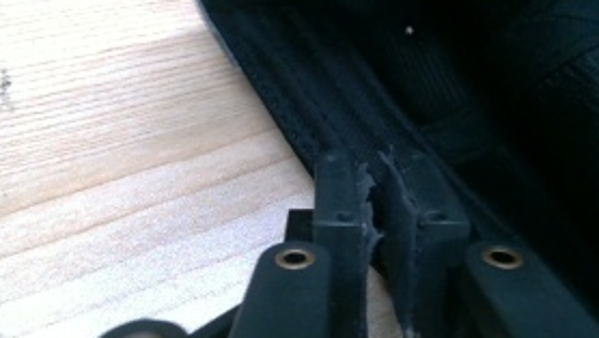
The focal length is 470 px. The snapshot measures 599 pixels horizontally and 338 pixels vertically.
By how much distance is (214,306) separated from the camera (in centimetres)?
10.8

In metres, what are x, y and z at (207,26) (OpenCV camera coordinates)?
(-0.028, -0.043, 0.142)

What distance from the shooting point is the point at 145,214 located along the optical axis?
0.117 metres

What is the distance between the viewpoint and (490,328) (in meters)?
0.059

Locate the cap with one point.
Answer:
(565,85)

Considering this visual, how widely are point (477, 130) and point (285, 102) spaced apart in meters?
0.045

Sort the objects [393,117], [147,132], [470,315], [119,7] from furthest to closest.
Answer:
[119,7] > [147,132] > [393,117] > [470,315]

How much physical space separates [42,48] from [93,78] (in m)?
0.020

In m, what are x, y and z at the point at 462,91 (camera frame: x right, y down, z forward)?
(0.040, -0.019, 0.111)

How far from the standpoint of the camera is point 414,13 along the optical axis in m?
0.126

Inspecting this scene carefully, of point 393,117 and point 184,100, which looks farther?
point 184,100

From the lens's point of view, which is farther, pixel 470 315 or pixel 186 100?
pixel 186 100

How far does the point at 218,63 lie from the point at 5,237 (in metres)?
0.071

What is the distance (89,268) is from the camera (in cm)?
11.1

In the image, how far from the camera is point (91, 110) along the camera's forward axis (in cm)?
13.1

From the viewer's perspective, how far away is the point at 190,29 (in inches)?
5.76

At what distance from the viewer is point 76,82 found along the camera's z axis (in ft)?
0.444

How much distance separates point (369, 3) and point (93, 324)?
105 mm
